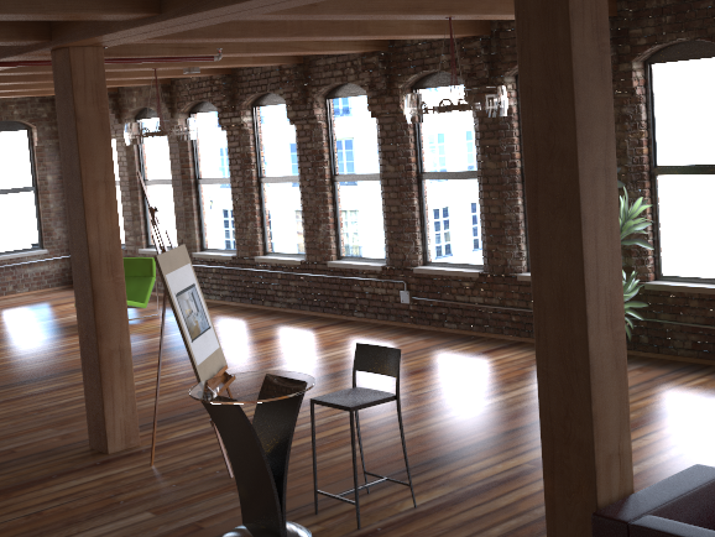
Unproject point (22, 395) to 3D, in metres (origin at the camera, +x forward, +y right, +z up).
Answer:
(10.44, -3.23, -1.22)

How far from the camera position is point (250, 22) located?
8987mm

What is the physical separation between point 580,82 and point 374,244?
8.33 metres

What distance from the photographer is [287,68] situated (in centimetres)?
1316

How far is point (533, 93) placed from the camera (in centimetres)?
489

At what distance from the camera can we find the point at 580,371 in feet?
16.2

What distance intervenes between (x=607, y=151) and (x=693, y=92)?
5.32 meters

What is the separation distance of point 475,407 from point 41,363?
5.34 m

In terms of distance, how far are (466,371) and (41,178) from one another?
10.0 m

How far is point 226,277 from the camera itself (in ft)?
49.4

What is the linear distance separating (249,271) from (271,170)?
4.65ft

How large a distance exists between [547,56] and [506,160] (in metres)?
6.46

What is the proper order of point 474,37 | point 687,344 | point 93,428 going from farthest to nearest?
point 474,37
point 687,344
point 93,428

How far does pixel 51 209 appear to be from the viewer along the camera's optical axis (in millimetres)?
17816

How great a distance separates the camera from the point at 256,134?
1439cm

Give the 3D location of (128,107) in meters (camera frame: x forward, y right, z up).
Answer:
(16.27, -3.46, 2.44)

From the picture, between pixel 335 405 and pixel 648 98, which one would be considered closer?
pixel 335 405

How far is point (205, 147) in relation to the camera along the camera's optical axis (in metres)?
15.3

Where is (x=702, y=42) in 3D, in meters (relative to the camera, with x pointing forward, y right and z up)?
(9.64, 2.97, 1.96)

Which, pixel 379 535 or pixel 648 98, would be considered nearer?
pixel 379 535

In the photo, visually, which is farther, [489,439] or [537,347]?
[489,439]

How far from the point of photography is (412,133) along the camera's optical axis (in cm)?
1226

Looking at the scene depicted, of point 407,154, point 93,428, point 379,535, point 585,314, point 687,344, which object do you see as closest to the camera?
point 585,314
